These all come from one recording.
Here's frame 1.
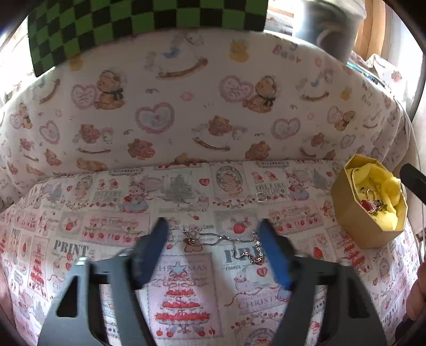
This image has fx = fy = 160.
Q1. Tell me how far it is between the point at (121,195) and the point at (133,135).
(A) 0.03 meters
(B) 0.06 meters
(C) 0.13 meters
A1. B

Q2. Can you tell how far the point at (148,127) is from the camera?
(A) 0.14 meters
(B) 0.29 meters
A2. A

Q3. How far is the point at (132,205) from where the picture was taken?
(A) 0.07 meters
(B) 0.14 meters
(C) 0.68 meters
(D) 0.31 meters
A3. B

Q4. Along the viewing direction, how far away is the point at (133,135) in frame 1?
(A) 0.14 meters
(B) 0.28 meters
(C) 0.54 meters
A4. A

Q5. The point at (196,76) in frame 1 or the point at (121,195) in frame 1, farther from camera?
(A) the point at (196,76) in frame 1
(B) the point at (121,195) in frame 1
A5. B

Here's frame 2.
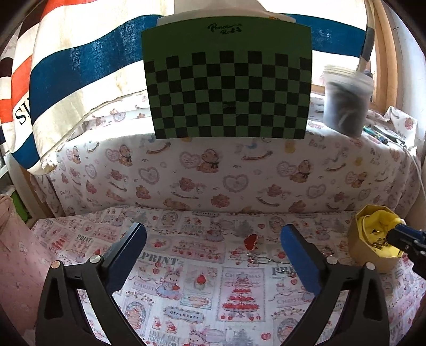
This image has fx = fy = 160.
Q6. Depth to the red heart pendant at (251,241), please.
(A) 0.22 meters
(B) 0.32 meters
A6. A

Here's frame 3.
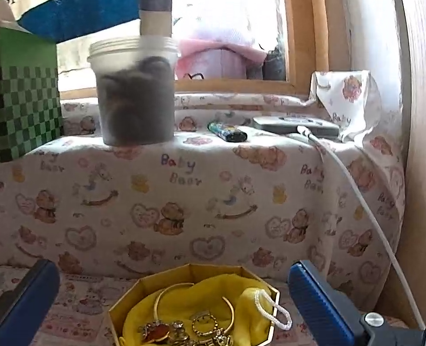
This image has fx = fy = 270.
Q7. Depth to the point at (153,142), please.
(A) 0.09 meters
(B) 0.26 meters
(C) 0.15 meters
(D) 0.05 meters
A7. B

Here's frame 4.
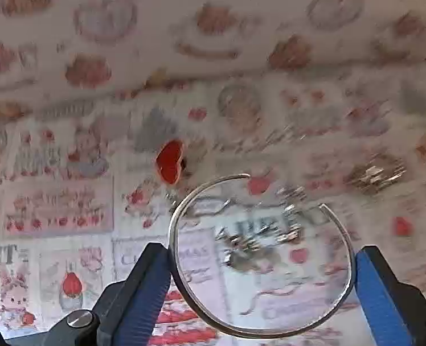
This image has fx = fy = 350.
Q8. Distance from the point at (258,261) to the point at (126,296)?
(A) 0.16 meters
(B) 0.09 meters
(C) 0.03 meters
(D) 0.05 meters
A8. B

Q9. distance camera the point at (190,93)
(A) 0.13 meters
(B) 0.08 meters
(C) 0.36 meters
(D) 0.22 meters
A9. D

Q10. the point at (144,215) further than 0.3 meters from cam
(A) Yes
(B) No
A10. B

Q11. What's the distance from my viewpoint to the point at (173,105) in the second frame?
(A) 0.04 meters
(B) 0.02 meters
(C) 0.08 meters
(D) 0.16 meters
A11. D

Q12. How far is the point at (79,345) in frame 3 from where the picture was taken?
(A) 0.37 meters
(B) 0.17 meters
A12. B

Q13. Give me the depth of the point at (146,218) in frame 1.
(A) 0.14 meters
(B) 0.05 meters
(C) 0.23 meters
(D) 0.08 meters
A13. A

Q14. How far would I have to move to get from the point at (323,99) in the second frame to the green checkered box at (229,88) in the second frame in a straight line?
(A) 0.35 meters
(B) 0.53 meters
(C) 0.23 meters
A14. C

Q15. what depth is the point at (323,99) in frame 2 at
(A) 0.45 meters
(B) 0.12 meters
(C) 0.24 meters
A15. C

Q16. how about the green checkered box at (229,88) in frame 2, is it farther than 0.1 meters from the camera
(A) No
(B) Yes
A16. B

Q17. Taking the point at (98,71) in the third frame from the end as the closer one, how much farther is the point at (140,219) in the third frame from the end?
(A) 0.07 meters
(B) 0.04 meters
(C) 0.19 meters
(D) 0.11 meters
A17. D

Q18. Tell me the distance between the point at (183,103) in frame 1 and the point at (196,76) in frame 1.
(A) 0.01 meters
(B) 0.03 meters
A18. B

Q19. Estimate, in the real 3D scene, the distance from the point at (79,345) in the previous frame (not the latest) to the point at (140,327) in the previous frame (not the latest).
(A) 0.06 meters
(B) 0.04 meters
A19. A

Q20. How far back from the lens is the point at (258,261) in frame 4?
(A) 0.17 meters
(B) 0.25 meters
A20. A

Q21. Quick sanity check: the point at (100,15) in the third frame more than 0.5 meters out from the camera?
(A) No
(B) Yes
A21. A

